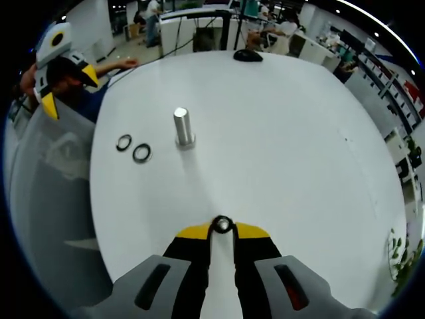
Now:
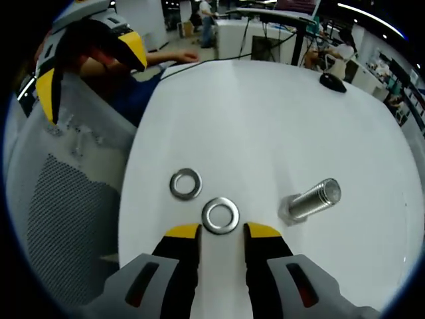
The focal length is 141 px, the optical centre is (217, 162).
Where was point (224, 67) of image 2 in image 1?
[155, 67]
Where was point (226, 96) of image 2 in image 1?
[150, 88]
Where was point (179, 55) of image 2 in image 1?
[122, 63]
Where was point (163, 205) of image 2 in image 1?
[115, 159]
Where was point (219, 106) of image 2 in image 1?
[145, 96]
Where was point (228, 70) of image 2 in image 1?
[158, 69]
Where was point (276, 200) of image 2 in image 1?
[177, 139]
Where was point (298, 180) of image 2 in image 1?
[194, 125]
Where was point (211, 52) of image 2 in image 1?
[156, 50]
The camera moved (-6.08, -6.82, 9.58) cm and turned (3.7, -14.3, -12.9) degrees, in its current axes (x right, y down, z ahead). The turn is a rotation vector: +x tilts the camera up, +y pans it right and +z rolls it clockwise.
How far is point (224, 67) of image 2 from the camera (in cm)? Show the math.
In image 1: (155, 67)
Lens distortion: too large to triangulate
Depth ≈ 28.5 cm
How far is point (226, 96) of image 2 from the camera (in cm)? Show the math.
In image 1: (150, 88)
Lens distortion: too large to triangulate
Depth ≈ 22.0 cm
